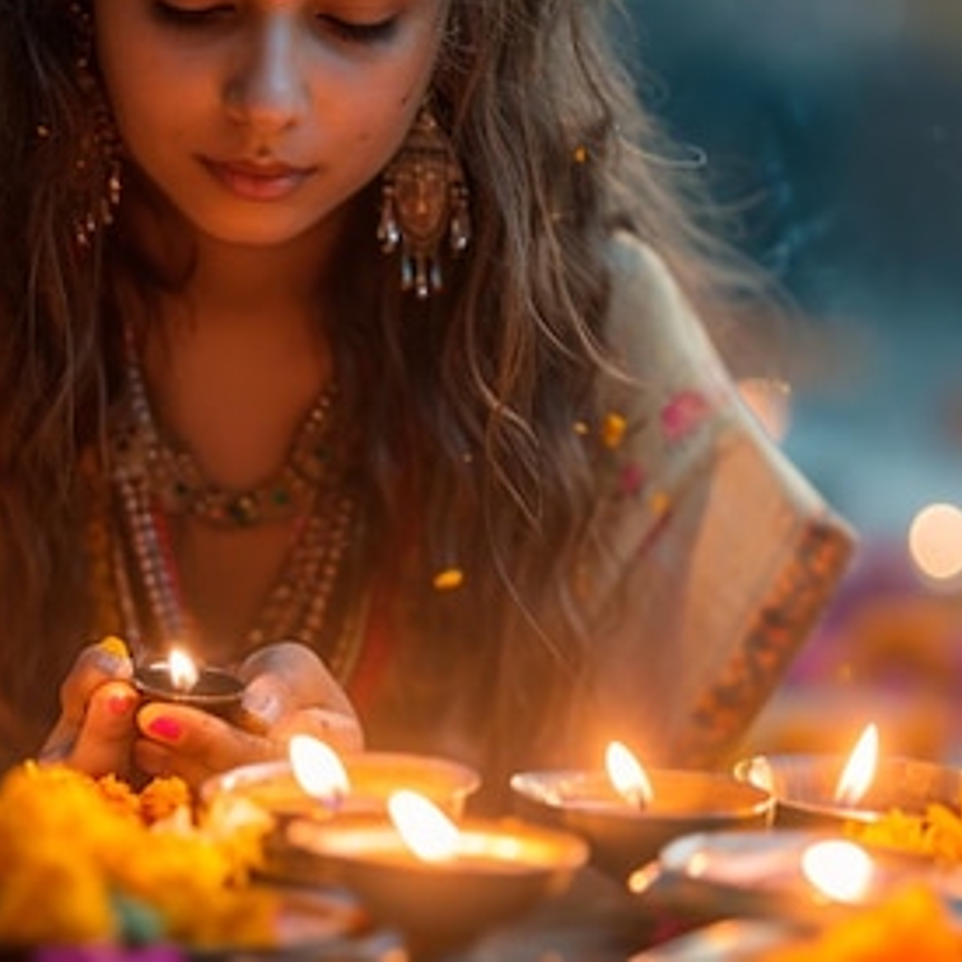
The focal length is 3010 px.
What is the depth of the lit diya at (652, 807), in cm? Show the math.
Edge pixels: (511, 781), (773, 809)
Physical size ≈ 16.8 cm
Size in the image = √((773 − 511)² + (809 − 781)²) = 263 px
Depth = focal length × physical size / size in the image = 3010 × 16.8 / 263 = 192.3 cm
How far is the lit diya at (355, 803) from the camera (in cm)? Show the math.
Edge pixels: (206, 801), (478, 776)
Physical size ≈ 17.1 cm
Size in the image = √((478 − 206)² + (801 − 776)²) = 273 px
Depth = focal length × physical size / size in the image = 3010 × 17.1 / 273 = 188.5 cm
